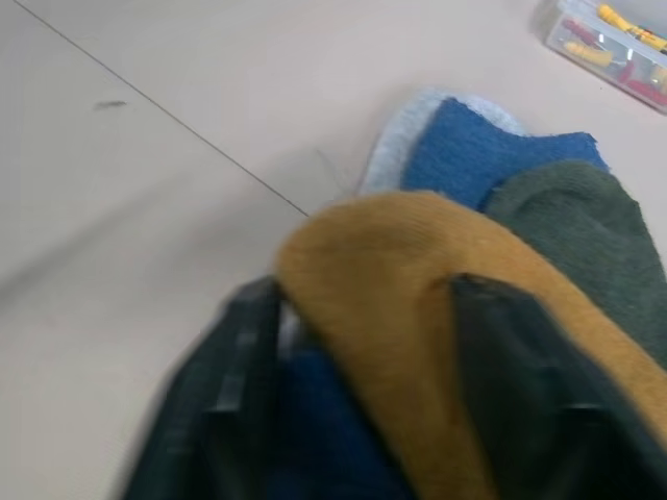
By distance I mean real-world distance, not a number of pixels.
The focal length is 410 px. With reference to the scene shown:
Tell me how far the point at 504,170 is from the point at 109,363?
0.458 ft

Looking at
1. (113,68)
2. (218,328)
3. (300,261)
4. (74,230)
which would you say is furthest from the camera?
(113,68)

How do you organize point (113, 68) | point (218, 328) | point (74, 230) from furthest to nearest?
point (113, 68) → point (74, 230) → point (218, 328)

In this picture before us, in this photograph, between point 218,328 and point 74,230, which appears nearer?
point 218,328

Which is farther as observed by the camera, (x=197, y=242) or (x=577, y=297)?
(x=197, y=242)

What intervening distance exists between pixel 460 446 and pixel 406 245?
0.150 feet

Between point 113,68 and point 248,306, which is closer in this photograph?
point 248,306

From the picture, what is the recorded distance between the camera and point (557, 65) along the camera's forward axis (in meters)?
0.290

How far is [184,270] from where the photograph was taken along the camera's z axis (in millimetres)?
137

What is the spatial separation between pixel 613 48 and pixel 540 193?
23.8 cm

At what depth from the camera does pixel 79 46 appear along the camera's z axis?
7.45 inches

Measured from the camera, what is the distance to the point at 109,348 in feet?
0.393

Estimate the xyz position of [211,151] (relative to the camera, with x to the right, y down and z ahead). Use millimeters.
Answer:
(-49, -41, 172)

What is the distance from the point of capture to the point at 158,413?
2.53 inches

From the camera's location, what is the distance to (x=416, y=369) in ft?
0.289

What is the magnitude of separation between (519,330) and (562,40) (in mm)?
313

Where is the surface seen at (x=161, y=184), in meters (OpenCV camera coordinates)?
(-0.064, -0.025, 0.157)

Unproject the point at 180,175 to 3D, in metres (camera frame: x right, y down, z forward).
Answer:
(-0.058, -0.029, 0.161)

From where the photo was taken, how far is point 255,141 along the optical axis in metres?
0.180

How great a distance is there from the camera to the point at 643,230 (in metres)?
0.140

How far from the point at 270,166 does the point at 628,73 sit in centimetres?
28.0

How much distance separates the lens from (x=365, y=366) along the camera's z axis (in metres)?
0.090

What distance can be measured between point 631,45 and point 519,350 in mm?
330
